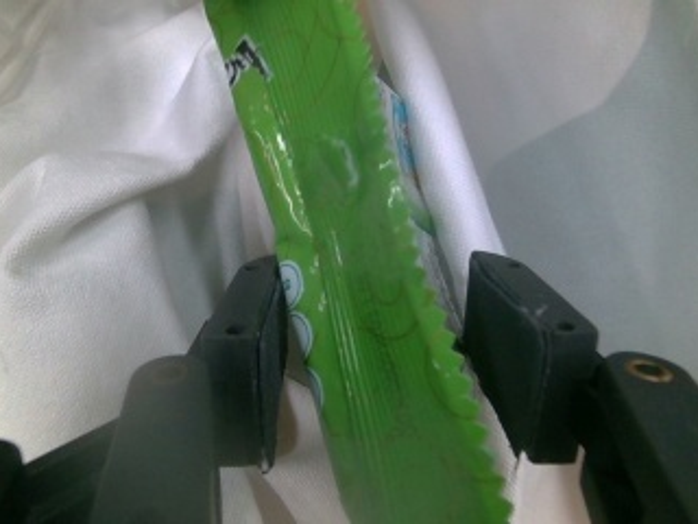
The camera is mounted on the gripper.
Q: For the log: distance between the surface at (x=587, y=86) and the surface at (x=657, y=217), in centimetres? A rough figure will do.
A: The distance is about 5 centimetres.
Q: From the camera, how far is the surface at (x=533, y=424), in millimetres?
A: The camera is 71 millimetres from the surface at (x=533, y=424).
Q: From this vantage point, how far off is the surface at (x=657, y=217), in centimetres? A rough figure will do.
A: Approximately 13 centimetres.
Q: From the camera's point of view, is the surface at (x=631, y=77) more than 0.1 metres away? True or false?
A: True.
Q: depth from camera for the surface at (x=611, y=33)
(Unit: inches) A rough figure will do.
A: The surface at (x=611, y=33) sits about 6 inches away.
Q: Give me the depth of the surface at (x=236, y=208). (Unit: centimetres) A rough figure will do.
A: The depth is 16 centimetres.
